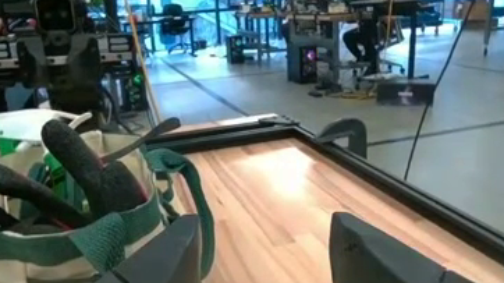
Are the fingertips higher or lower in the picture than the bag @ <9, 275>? higher
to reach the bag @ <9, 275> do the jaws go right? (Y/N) N
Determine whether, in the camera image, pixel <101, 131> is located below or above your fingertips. above
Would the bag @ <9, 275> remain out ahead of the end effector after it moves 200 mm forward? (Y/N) N
